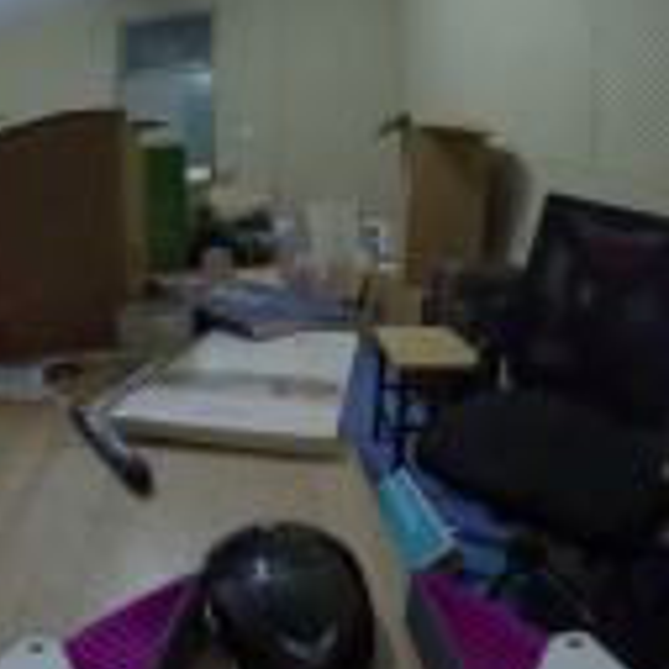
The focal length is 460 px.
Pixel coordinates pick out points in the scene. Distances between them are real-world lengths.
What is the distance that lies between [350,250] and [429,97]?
135.7 centimetres

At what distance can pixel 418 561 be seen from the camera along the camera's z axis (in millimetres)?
966

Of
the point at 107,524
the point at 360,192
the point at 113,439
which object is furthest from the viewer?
the point at 360,192

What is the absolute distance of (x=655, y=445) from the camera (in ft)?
2.809

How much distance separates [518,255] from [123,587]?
2.106 m

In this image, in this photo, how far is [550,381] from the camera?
1.115m

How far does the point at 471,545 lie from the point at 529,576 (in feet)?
0.662

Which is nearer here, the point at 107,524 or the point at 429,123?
the point at 107,524

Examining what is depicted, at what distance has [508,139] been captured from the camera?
1.988 metres

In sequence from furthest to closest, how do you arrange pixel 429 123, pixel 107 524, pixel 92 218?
pixel 429 123, pixel 92 218, pixel 107 524

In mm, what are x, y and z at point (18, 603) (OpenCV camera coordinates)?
(-158, 129, 159)

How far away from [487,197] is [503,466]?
1.847 m

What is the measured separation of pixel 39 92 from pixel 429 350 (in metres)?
4.101

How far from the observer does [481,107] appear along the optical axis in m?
2.216

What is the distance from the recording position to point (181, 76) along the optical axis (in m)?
3.317

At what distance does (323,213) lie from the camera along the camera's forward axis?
351.0cm

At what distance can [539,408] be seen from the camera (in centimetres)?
102.5

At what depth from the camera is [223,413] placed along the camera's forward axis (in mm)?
337

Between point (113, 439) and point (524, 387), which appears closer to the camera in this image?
point (113, 439)

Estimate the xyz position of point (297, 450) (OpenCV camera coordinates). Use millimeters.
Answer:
(-25, 80, 314)

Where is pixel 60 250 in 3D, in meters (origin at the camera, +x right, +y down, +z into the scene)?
(-0.342, -0.120, 0.506)

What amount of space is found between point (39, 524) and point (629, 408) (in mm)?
1156

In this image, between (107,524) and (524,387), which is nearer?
(107,524)
